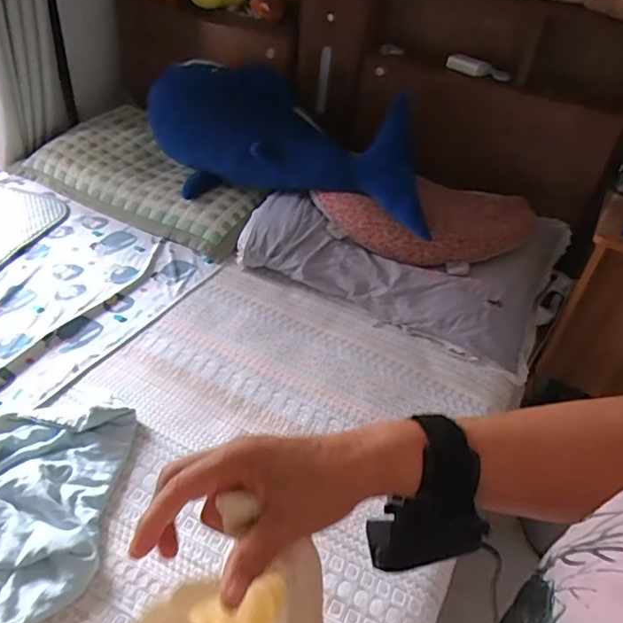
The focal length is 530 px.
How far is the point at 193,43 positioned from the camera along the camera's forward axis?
150.3cm

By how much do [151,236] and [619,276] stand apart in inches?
41.95

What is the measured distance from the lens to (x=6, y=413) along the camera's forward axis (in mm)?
908

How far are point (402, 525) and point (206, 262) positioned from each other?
40.89 inches

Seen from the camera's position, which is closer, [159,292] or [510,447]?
[510,447]

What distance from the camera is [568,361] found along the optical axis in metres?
1.333

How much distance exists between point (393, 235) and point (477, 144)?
0.418 metres

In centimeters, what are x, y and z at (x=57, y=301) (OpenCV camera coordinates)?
(-54.9, -2.1, 113.8)

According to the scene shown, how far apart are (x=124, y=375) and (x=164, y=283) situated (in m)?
0.280

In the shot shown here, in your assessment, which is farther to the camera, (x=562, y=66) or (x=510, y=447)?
(x=562, y=66)

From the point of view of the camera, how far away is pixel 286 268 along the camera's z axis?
1229 millimetres

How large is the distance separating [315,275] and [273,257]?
0.112 metres

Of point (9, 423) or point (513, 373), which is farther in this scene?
point (513, 373)

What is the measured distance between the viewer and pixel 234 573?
0.859 feet

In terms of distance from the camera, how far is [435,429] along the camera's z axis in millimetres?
338

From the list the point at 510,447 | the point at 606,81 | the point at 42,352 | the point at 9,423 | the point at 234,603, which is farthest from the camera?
the point at 606,81

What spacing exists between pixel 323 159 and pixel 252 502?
3.396 ft

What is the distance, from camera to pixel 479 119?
129.9cm

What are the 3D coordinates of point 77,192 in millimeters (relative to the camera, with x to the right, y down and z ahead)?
(-643, -326, 1439)

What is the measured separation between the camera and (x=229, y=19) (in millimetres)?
1408

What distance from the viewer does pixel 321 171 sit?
48.90 inches

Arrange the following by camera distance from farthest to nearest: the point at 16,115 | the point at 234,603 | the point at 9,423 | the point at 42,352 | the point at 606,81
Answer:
the point at 16,115 > the point at 606,81 > the point at 42,352 > the point at 9,423 > the point at 234,603

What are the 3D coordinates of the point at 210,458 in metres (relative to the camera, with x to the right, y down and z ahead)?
(-0.056, 0.081, 0.296)
